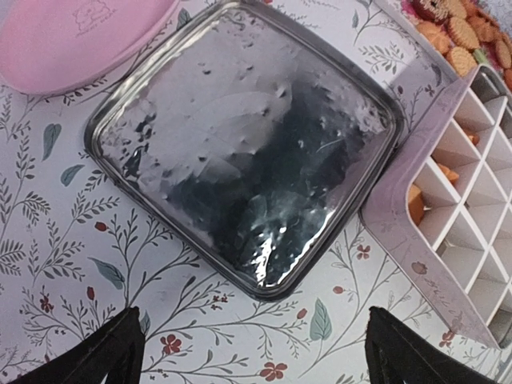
[request] Between the golden swirl cookie at [462, 35] and the pink plate at [59, 44], which sits farther from the robot's fingertips?
[reply] The golden swirl cookie
[request] Horizontally in the image, is the pink plate at [59, 44] on the left or the right of the tin lid at [248, 134]?
[reply] Left
[request] Assuming the pink plate at [59, 44] stays put, should the tin lid at [248, 134] be carried down or up in the picture to reach it?
[reply] Up
